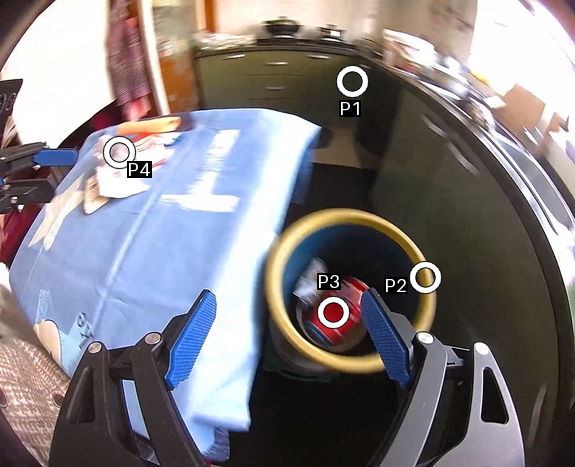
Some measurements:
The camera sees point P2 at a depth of 27.3 cm.
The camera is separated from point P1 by 135.9 cm.
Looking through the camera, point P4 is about 29.4 cm away.
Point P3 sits 33.0 cm from the camera.
